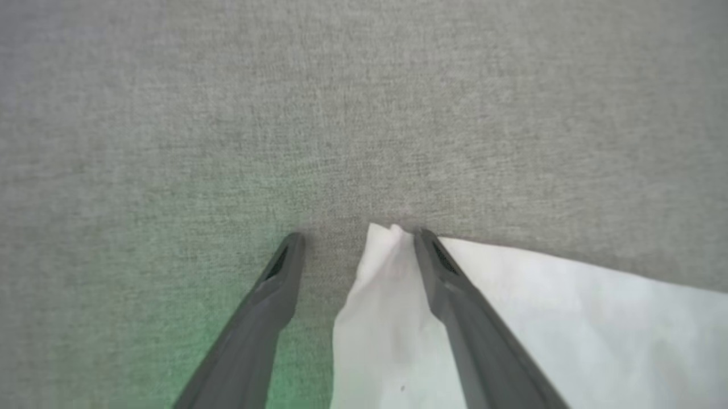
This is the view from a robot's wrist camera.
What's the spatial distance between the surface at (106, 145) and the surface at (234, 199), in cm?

I get 6.3 cm.

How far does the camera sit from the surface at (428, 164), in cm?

I'd estimate 11.8 cm.

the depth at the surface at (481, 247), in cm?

Around 11.4 cm.

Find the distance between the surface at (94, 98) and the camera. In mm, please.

That's 121 mm.

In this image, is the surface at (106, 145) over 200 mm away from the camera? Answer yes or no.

No.

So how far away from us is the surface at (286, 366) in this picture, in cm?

The depth is 11.1 cm.

